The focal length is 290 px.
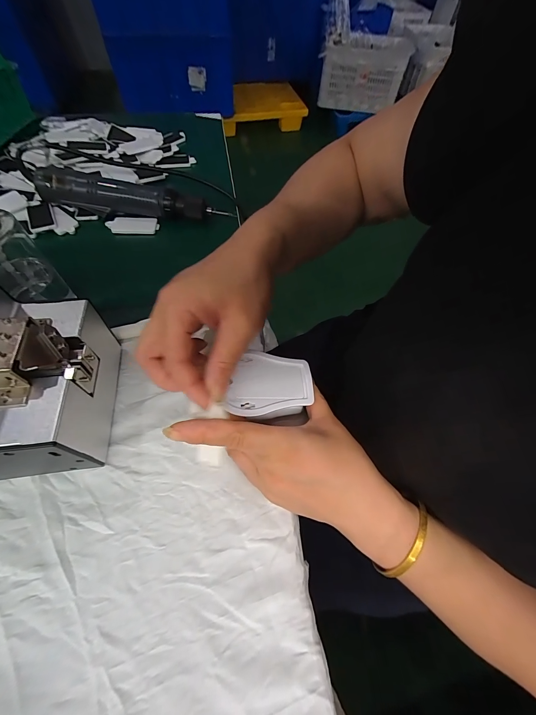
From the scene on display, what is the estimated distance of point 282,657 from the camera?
19.8 centimetres

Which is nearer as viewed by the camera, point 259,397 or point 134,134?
point 259,397

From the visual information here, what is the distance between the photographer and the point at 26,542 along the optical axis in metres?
0.22

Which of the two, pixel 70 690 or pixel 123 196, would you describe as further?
pixel 123 196

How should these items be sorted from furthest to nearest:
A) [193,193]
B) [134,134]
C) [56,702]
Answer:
1. [134,134]
2. [193,193]
3. [56,702]

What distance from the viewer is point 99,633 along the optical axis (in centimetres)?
20.1

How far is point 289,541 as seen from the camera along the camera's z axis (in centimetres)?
23.2

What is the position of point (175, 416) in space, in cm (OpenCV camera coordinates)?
(-9.0, 5.8, 28.0)

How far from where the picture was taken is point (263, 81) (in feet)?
6.82

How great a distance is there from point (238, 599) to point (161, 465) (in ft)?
0.39

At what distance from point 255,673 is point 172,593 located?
0.08 meters

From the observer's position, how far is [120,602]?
0.686 feet

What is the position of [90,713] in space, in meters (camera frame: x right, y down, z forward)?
(-0.112, 0.224, 0.181)

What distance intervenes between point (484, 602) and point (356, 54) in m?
2.62

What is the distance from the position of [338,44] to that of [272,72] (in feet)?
1.88

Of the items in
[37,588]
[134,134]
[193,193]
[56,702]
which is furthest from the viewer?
[134,134]

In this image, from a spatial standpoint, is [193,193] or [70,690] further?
[193,193]

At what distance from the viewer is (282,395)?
0.25m

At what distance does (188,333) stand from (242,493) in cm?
14.9

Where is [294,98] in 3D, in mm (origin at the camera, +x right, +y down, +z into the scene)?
(181, -1759, 1950)

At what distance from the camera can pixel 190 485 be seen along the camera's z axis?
0.25m

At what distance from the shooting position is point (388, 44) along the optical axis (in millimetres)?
1810
